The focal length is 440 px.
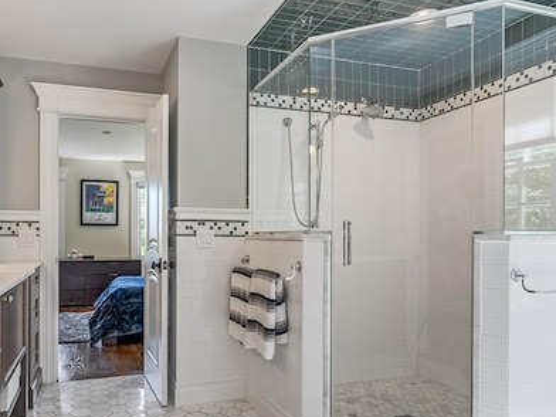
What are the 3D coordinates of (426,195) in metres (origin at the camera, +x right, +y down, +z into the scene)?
(0.93, -0.08, 2.95)

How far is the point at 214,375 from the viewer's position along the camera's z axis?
2.87 m

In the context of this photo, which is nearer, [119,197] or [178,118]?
[178,118]

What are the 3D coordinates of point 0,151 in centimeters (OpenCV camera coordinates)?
(-203, -42, 300)

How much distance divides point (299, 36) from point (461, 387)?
2.34 metres

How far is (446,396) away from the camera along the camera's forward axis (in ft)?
7.73

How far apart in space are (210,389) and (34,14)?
8.53ft

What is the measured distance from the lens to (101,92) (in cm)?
325

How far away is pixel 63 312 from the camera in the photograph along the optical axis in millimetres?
5602

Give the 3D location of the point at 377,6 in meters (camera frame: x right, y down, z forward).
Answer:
(0.58, -1.20, 2.78)

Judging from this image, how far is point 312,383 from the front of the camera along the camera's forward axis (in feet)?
7.30

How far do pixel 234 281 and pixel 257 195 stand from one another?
635mm

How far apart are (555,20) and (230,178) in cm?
196

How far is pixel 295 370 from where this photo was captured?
7.56 feet

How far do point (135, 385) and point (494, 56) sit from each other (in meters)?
3.08

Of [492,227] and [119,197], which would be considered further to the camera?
[119,197]

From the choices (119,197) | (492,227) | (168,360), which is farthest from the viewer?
(119,197)

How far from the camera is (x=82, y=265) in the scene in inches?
246

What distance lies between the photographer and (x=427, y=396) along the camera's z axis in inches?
99.9

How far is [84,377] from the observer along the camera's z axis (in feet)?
10.3

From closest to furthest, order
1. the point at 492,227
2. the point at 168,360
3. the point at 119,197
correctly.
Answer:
the point at 492,227
the point at 168,360
the point at 119,197

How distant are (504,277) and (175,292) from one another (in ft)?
6.16

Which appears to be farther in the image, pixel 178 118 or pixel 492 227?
pixel 178 118
